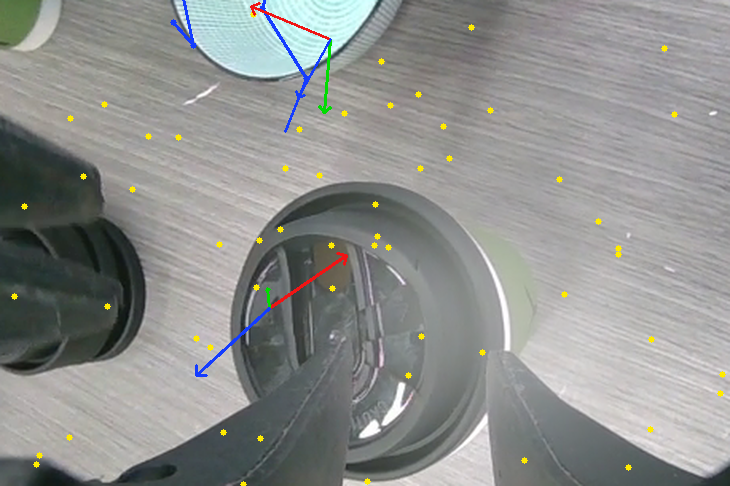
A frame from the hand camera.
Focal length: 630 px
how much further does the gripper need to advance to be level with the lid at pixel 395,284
About 2.8 cm.

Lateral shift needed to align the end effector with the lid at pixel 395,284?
0.6 cm to the left.

